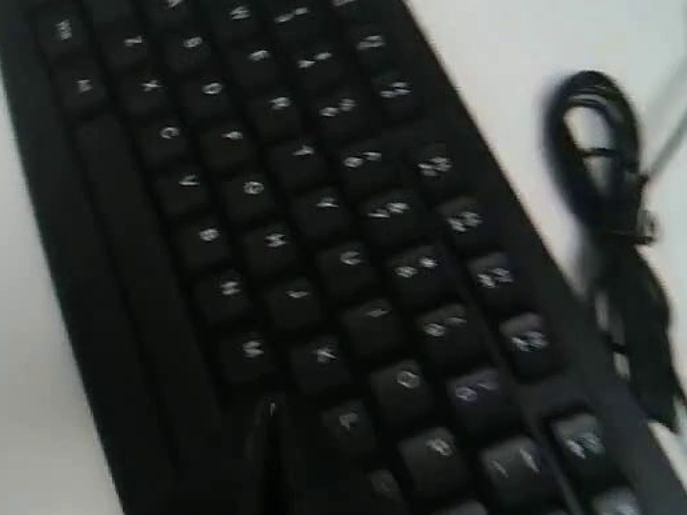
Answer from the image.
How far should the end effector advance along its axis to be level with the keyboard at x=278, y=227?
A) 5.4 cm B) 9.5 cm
B
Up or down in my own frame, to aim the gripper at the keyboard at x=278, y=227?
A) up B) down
A
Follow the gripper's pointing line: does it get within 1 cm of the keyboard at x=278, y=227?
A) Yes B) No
B
